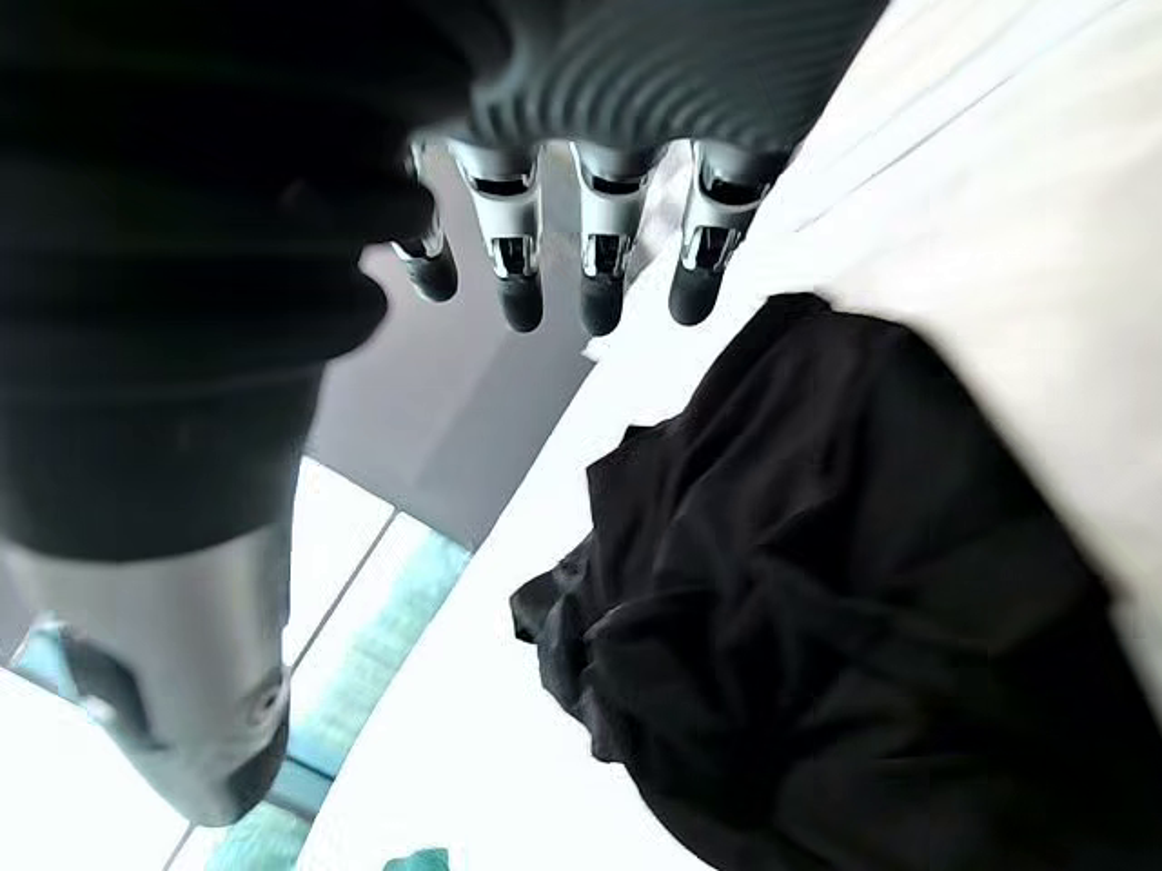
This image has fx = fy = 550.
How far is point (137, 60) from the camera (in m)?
0.04
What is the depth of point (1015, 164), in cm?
26.3
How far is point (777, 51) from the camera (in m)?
0.07
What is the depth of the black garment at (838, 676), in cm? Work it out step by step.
True size ~ 16.1 cm
Edges: (654, 811), (1055, 519)
Apparent size = sqrt((1055 - 654)**2 + (811 - 519)**2) = 496 px
Depth = focal length * true size / apparent size = 550 * 16.1 / 496 = 17.9 cm
